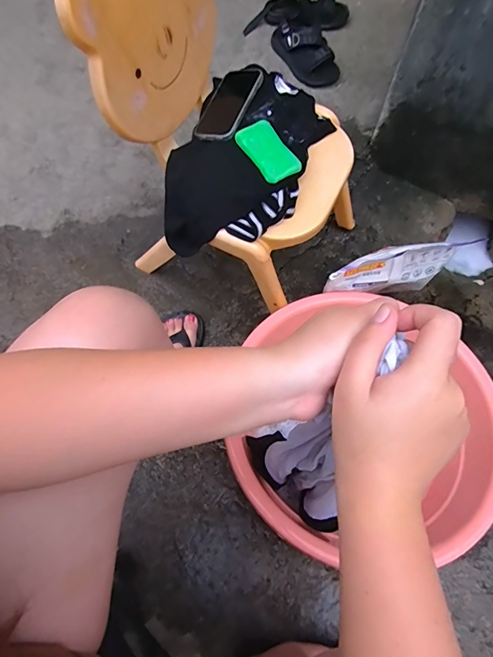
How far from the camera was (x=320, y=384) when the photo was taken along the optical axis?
0.250 m

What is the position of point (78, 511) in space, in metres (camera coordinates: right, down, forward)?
(-0.140, 0.153, 0.325)

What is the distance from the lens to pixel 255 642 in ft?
1.969

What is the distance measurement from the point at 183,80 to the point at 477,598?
0.922 metres

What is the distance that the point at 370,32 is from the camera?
1010 mm

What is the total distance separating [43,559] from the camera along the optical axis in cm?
31.9

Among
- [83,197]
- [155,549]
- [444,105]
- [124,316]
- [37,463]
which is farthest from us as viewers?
[83,197]

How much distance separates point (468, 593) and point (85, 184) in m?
1.121

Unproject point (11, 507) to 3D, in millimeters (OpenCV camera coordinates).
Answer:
(-179, 136, 297)

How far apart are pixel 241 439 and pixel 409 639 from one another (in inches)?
17.84

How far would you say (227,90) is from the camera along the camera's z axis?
0.655 m

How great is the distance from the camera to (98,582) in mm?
381

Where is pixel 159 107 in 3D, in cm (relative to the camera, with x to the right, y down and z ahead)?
(-12.5, -31.9, 56.2)

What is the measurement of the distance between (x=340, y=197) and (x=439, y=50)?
1.002 feet

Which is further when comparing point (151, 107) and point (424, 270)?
point (424, 270)

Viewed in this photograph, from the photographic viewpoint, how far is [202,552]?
65.6 centimetres

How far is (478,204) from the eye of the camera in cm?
96.6

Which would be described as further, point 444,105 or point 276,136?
point 444,105

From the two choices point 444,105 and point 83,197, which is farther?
point 83,197

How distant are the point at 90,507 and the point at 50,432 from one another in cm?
13.6

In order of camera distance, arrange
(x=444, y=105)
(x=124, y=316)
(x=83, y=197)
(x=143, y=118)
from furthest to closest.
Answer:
(x=83, y=197)
(x=444, y=105)
(x=143, y=118)
(x=124, y=316)

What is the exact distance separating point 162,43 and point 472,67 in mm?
583

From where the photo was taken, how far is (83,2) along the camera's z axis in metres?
0.399
